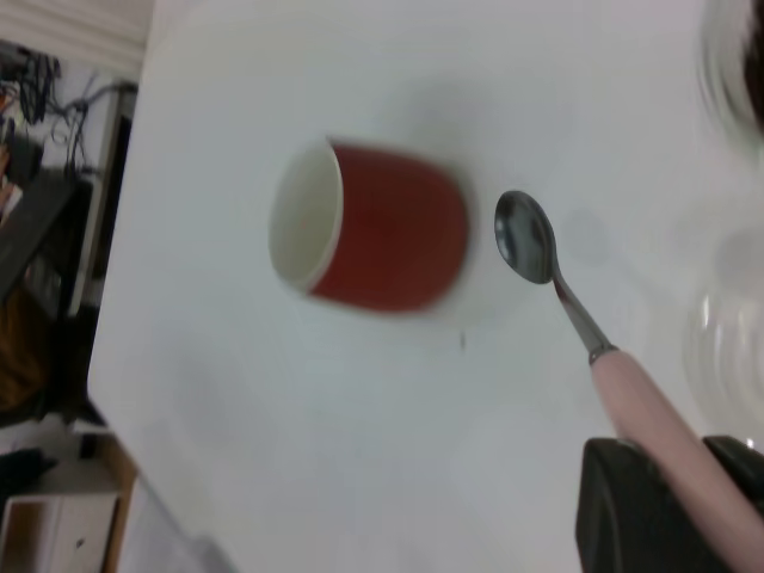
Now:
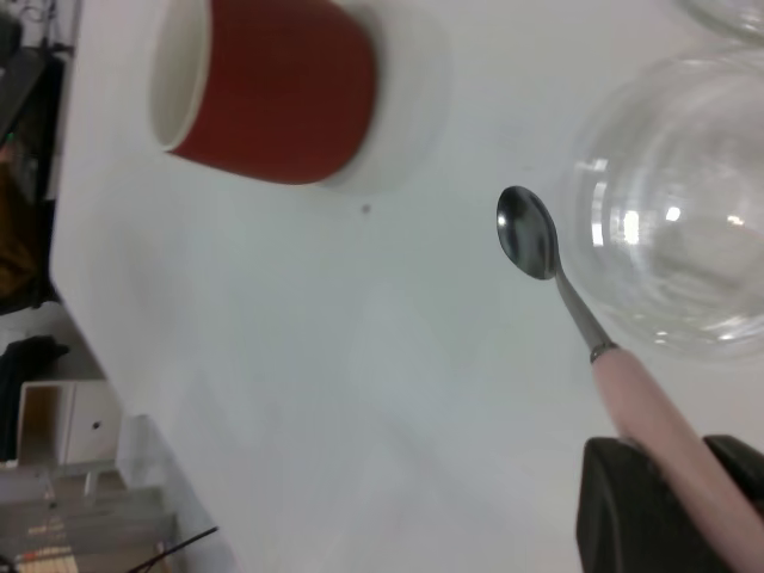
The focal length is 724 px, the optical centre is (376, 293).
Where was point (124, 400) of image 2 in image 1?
[178, 516]
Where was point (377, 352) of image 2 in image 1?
[480, 468]
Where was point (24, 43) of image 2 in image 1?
[44, 164]
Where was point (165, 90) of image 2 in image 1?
[287, 236]
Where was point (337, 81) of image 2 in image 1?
[440, 229]
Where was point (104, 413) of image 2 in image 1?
[88, 530]
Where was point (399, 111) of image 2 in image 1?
[493, 253]
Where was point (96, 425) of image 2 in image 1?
[79, 543]
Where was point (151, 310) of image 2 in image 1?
[212, 426]
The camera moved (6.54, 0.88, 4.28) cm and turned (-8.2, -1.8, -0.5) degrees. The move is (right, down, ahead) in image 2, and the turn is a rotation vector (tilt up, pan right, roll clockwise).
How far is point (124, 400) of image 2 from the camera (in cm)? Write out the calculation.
In image 1: (178, 516)
Lens distortion: small
Corrected for the turn = (178, 516) rotated by (8.2, 1.8, 0.5) degrees = (207, 404)
Shift in x = 207 - 124 = 83 px
Pixels from centre = 207 - 376 = -169 px
Depth = (focal length × move right - pixels from centre × move ahead) / shift = (724 × 6.54 - (-169) × 4.28) / 83 = (4734.96 - (-723.32)) / 83 = 5458.28 / 83 = 65.8 cm
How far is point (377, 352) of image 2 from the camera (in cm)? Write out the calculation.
In image 1: (480, 468)
Lens distortion: small
Corrected for the turn = (480, 468) rotated by (8.2, 1.8, 0.5) degrees = (500, 363)
Shift in x = 500 - 377 = 123 px
Pixels from centre = 500 - 376 = 124 px
Depth = (focal length × move right - pixels from centre × move ahead) / shift = (724 × 6.54 - 124 × 4.28) / 123 = (4734.96 - 530.72) / 123 = 4204.24 / 123 = 34.2 cm
